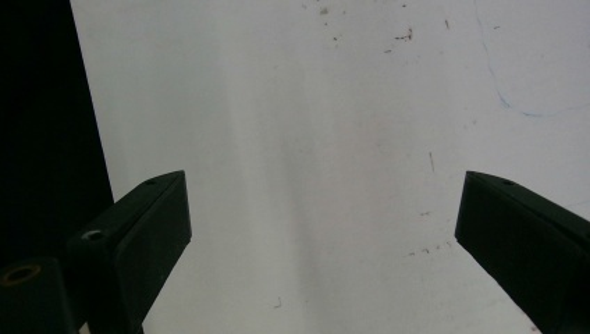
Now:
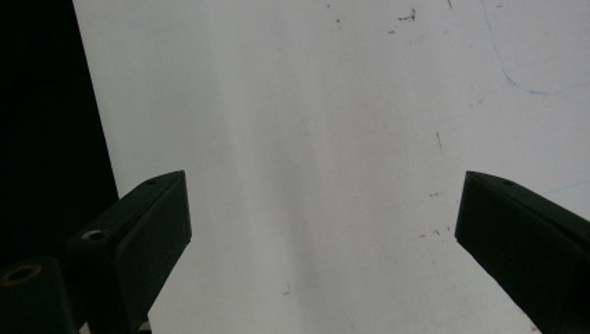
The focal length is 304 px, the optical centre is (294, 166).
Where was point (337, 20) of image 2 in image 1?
[334, 38]
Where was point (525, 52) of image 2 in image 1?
[520, 74]
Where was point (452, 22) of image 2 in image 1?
[449, 43]
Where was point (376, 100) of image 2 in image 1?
[371, 119]
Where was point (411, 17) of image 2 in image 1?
[408, 36]
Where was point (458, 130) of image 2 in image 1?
[451, 150]
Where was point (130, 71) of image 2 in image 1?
[128, 85]
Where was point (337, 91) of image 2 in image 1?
[332, 109]
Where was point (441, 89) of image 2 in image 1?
[436, 109]
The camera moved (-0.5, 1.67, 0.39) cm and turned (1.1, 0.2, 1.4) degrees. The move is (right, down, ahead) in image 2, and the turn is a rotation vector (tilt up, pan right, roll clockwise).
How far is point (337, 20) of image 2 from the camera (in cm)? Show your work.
Same point in image 1: (334, 38)
Lens distortion: small
With the camera's turn undone = (334, 38) rotated by (-1.1, -0.2, -1.4) degrees = (330, 44)
Disparity in y = 44 - 20 = 24 px
Pixels from centre = 44 - 166 = -122 px
Depth = (focal length · move down - pixels from centre · move ahead) / disparity = (304 · 1.67 - (-122) · 0.39) / 24 = (507.68 - (-47.58)) / 24 = 555.26 / 24 = 23.1 cm
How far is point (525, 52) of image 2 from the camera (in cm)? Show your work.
Same point in image 1: (520, 74)
Lens distortion: small
With the camera's turn undone = (520, 74) rotated by (-1.1, -0.2, -1.4) degrees = (515, 75)
Disparity in y = 75 - 52 = 23 px
Pixels from centre = 75 - 166 = -91 px
Depth = (focal length · move down - pixels from centre · move ahead) / disparity = (304 · 1.67 - (-91) · 0.39) / 23 = (507.68 - (-35.49)) / 23 = 543.17 / 23 = 23.6 cm
